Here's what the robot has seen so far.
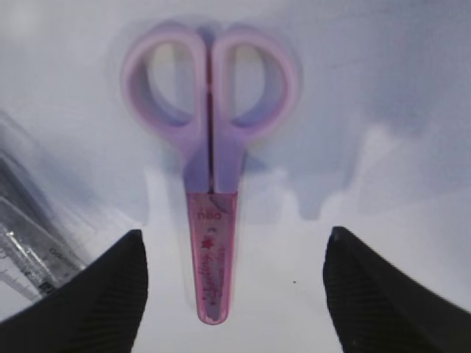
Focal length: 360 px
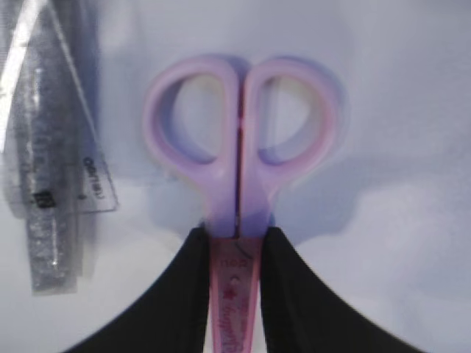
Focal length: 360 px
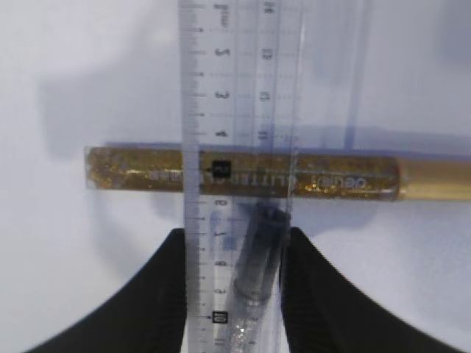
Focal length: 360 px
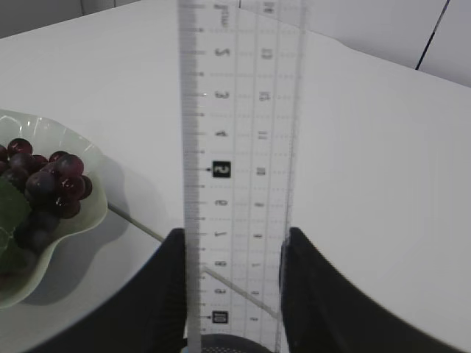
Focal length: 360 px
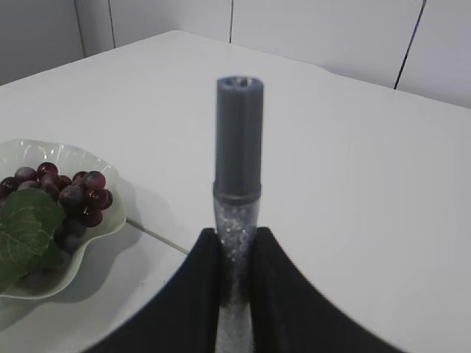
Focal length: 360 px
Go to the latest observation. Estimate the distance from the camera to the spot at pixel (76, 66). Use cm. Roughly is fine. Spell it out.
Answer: seventy-three centimetres
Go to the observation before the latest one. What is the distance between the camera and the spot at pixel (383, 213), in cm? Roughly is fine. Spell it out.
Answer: thirty-seven centimetres
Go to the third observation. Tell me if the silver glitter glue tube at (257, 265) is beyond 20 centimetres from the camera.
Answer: no
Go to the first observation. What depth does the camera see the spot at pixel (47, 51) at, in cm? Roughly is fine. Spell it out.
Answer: eleven centimetres
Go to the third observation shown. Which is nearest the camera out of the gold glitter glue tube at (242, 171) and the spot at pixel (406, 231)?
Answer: the gold glitter glue tube at (242, 171)
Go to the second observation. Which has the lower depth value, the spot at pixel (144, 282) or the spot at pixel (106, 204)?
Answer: the spot at pixel (106, 204)
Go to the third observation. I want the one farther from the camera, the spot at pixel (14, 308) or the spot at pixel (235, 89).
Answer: the spot at pixel (14, 308)
